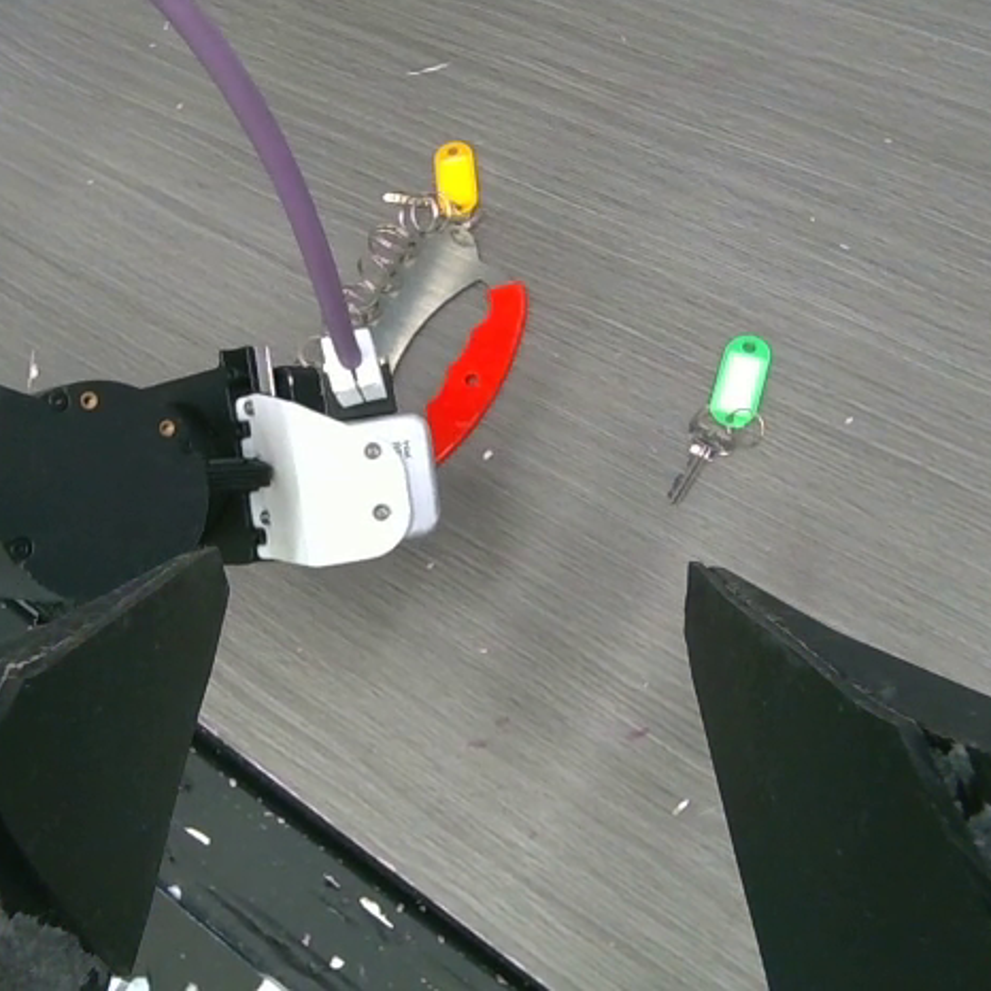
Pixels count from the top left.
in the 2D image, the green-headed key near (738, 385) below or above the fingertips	above
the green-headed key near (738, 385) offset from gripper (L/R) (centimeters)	13 to the right
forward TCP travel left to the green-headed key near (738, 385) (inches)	8
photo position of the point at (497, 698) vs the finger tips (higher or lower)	lower
